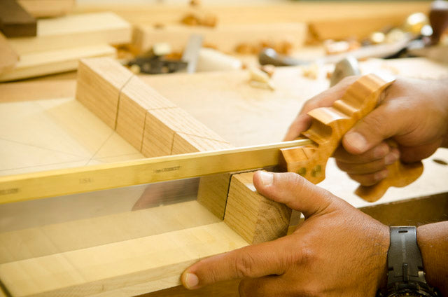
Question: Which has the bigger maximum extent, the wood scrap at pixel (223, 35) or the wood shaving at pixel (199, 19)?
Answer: In real life, the wood scrap.

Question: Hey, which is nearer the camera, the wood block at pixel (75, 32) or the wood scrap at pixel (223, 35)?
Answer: Closer: the wood block

